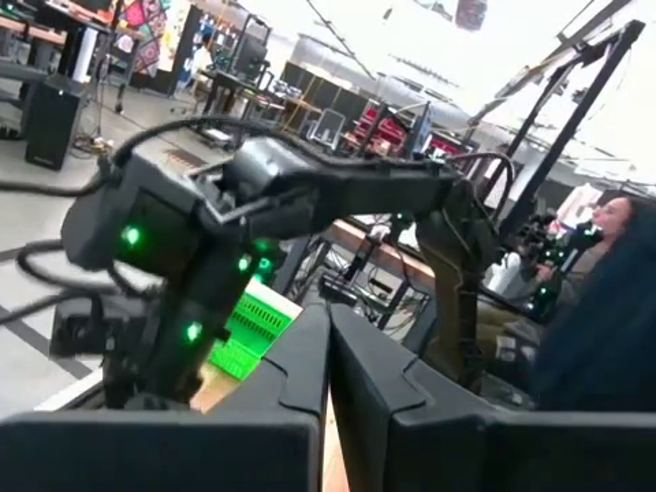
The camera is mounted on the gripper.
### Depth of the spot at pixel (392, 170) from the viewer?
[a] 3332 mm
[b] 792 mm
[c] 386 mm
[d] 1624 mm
[c] 386 mm

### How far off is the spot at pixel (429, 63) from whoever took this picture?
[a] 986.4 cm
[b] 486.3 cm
[b] 486.3 cm

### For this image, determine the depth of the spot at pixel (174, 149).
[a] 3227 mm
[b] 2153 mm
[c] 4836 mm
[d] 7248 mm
[c] 4836 mm

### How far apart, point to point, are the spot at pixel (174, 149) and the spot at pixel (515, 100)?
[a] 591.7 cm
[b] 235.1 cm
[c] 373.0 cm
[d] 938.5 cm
[c] 373.0 cm

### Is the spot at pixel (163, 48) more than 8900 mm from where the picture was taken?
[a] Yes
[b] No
[b] No

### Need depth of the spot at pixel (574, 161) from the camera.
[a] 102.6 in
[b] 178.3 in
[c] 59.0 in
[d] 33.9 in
[b] 178.3 in

